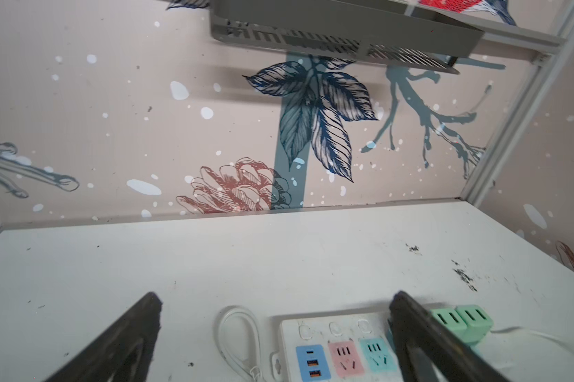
Prompt: The power strip seen at <333, 348> - right of the hand or not?
Response: yes

Prompt: What's the approach-axis offset to the power strip seen at <333, 348> from the fingertips?
Response: 10.3 centimetres

